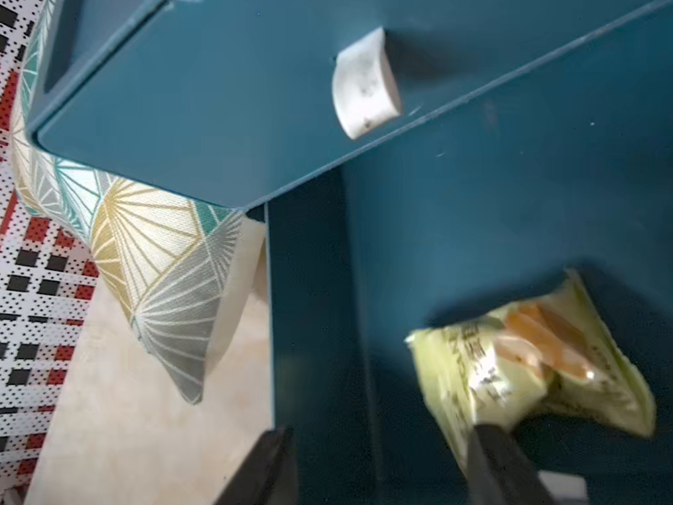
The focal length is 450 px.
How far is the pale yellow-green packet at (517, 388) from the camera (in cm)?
15.7
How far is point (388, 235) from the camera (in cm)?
22.3
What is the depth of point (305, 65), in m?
0.111
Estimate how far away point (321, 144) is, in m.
0.143
